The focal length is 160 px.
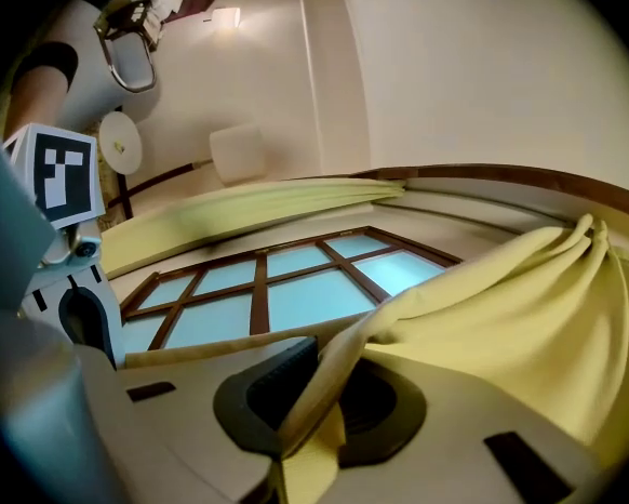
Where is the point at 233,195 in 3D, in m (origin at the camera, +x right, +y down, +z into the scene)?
(-0.378, -0.265, 0.709)

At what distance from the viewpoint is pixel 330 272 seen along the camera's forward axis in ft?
1.575

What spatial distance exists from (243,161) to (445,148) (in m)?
1.401

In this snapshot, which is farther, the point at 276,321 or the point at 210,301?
the point at 210,301

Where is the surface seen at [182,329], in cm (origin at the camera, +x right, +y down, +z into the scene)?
(-32.4, 18.3, 31.5)

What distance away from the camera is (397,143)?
46.90 inches

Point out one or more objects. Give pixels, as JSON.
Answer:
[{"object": "wooden curtain rail", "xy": [496, 177]}]

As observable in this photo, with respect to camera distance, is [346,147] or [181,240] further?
[346,147]

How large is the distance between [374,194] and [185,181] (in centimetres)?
151.5

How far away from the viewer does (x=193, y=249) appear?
0.820m

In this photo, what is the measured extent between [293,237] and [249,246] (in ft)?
0.737

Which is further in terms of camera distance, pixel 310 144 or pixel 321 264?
pixel 310 144

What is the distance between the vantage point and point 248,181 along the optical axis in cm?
130.2

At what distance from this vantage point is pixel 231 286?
48.4 cm

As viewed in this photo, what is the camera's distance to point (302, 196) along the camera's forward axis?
80.1 cm

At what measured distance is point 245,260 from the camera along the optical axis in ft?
2.236

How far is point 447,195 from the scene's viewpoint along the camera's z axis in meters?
0.688

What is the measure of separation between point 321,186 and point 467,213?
0.755 meters
